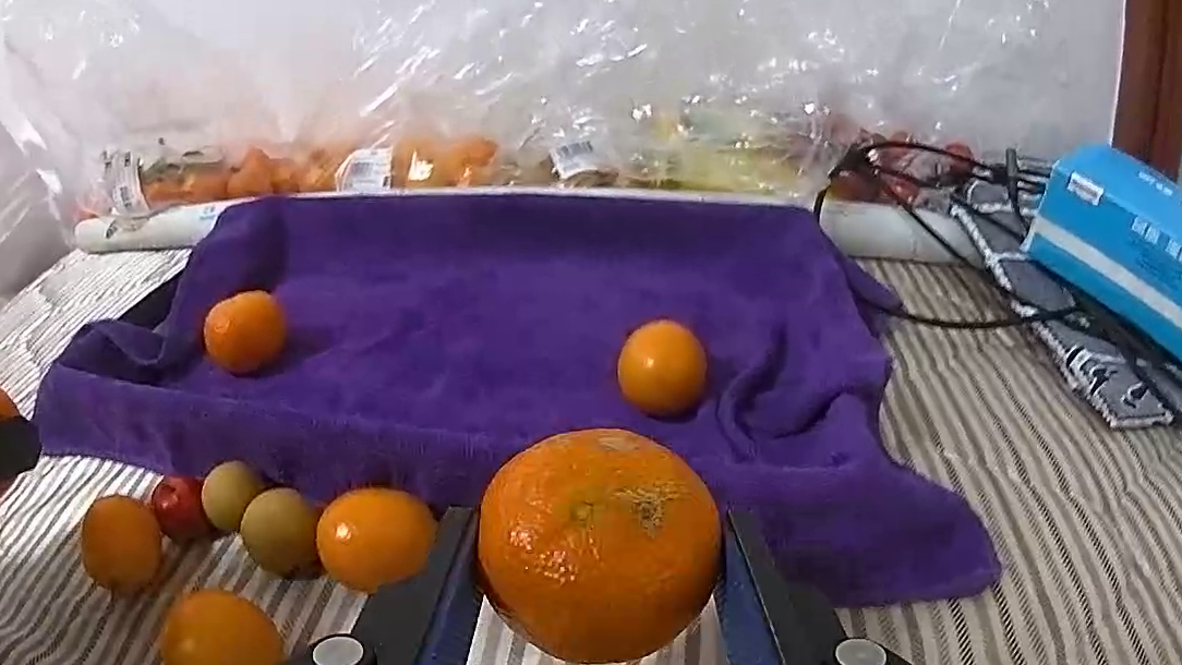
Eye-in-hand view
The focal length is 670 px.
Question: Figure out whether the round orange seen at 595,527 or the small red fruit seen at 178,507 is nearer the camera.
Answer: the round orange

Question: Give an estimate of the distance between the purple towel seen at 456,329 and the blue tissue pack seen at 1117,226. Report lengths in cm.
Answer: ~32.0 centimetres

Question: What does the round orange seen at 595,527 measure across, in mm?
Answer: ~40 millimetres

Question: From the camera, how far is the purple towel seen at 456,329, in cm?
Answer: ~30.6 centimetres

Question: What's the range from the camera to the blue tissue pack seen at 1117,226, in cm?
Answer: ~24.4 centimetres

